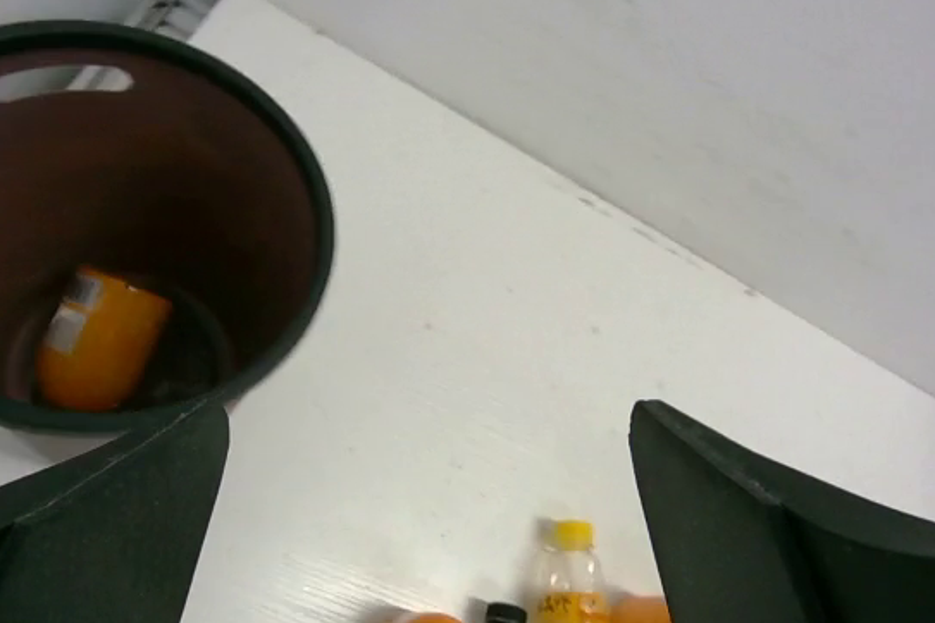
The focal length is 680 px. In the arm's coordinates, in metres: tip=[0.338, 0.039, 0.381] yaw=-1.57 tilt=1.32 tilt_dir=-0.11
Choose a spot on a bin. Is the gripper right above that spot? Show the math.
Bin: pixel (314, 228)
Where the gripper would land: (231, 560)
Error right in the picture ~ -0.004 m
Error up in the picture ~ 0.132 m
Picture right, in the arm's axes = (cos(yaw), sin(yaw)) = (cos(-1.57), sin(-1.57)) = (0.001, -1.000)
Picture up, in the arm's axes = (-sin(yaw), cos(yaw)) = (1.000, 0.001)
Move = error right * picture right + error up * picture up = -0.004 * (0.001, -1.000) + 0.132 * (1.000, 0.001) = (0.132, 0.004) m
New position = tip + move = (0.338, 0.039) + (0.132, 0.004) = (0.470, 0.043) m
Distance to move = sqrt(0.132**2 + 0.004**2) = 0.132 m
Lined up (within 0.02 m)? 0.132 >= 0.02, so no
